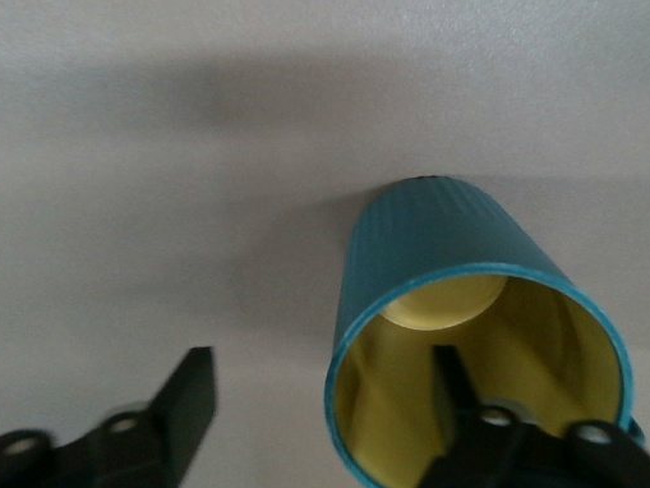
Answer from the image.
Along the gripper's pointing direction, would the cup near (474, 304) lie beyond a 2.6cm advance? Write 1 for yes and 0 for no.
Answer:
1
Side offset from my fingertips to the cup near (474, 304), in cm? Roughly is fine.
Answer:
6 to the right
